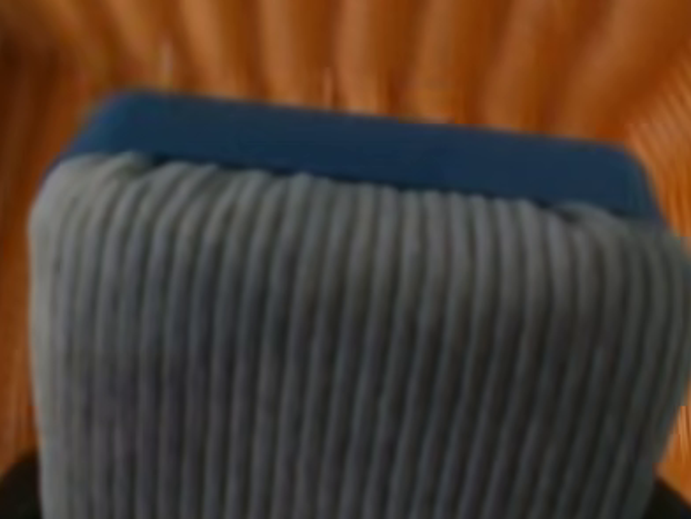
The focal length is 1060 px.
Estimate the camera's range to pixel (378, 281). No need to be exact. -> Pixel (378, 281) sits about 7 centimeters away.
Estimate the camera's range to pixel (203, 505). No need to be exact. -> Pixel (203, 505) sits about 8 centimeters away.
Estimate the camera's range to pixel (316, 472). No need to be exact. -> Pixel (316, 472) sits about 8 centimeters away.
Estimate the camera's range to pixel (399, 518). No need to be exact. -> Pixel (399, 518) sits about 8 centimeters away.
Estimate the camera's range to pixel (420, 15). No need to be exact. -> Pixel (420, 15) sits about 29 centimeters away.
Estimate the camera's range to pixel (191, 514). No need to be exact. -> Pixel (191, 514) sits about 8 centimeters away.
